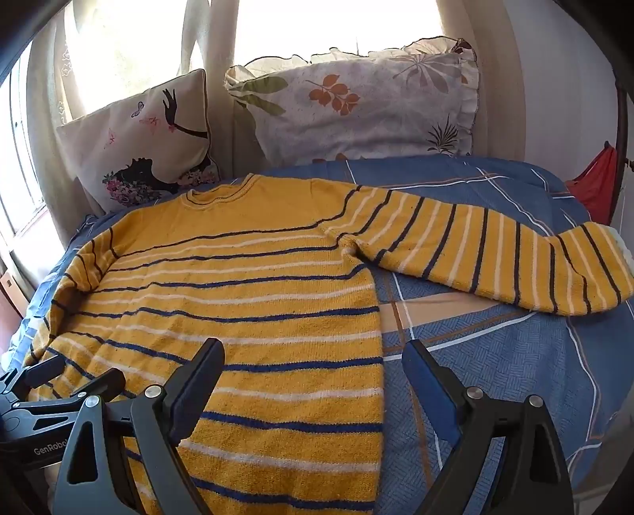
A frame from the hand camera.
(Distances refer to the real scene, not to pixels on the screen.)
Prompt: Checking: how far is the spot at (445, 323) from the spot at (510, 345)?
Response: I get 55 millimetres.

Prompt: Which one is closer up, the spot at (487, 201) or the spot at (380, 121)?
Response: The spot at (487, 201) is in front.

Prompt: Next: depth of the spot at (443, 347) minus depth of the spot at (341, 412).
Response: Around 31 millimetres deeper.

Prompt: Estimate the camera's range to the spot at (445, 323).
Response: Its depth is about 152 millimetres.

